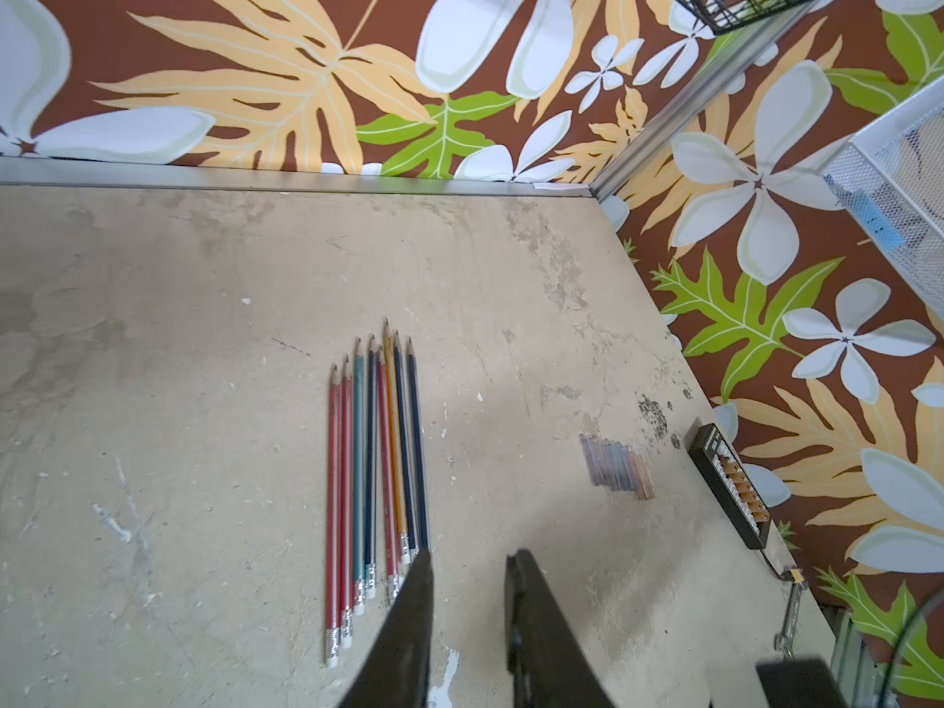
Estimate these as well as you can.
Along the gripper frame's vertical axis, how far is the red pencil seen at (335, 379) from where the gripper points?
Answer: It's 2.9 inches down.
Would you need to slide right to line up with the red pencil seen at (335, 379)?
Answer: No
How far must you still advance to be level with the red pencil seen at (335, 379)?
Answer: Around 8.2 inches to go.
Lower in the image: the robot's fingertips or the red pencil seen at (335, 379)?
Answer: The robot's fingertips are lower in the image.
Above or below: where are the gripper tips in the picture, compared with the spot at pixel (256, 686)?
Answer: In the picture, the gripper tips are above the spot at pixel (256, 686).
